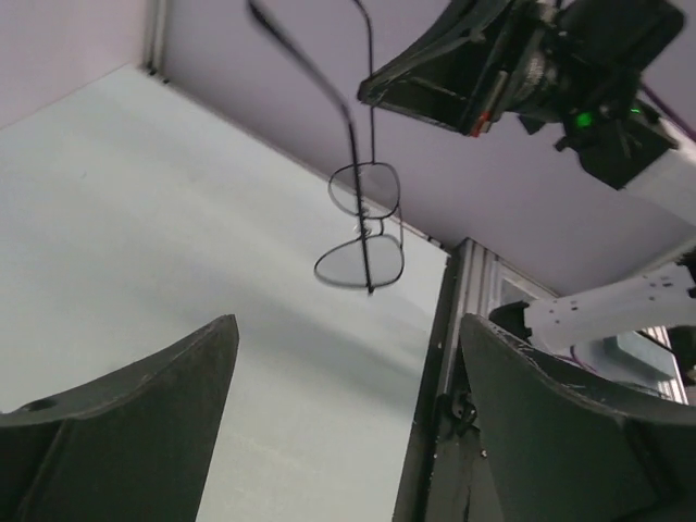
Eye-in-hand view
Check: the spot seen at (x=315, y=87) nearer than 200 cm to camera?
yes
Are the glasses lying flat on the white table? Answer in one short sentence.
No, they are being held up in the air by another gripper.
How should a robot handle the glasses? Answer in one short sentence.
Grip the thin frame gently and avoid pressing on the lenses.
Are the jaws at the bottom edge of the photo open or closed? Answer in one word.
Open
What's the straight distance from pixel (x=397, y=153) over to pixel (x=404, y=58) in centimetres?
52.8
